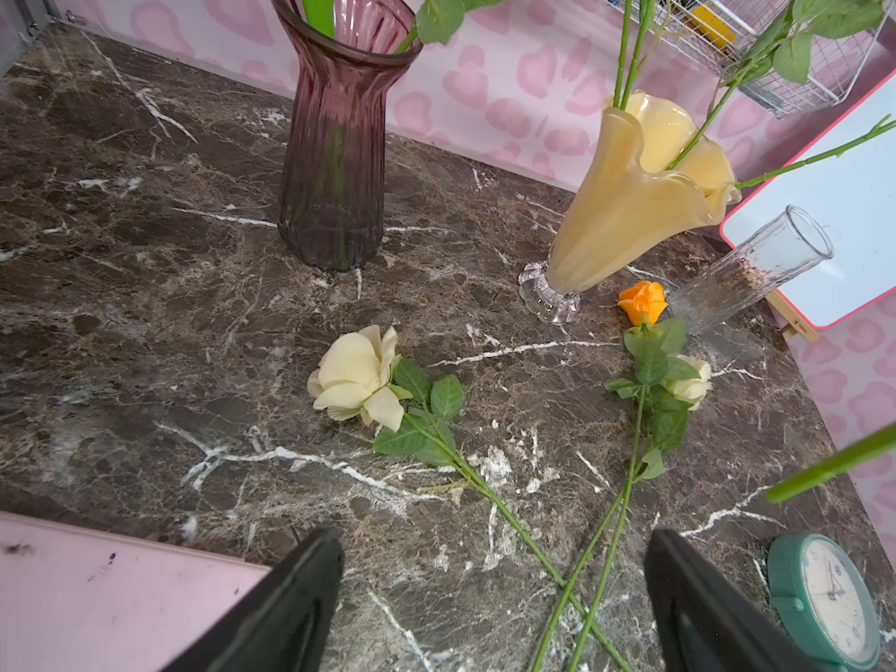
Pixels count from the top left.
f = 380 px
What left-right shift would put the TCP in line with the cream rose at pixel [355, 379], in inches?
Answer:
Left: 4.4 inches.
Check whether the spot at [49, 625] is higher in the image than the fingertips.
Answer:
No.
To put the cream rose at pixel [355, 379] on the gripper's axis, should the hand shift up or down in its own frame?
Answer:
Down.
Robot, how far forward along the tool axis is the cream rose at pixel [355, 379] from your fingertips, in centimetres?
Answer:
Approx. 19.8 centimetres.
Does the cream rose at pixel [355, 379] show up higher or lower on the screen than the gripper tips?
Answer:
Higher.
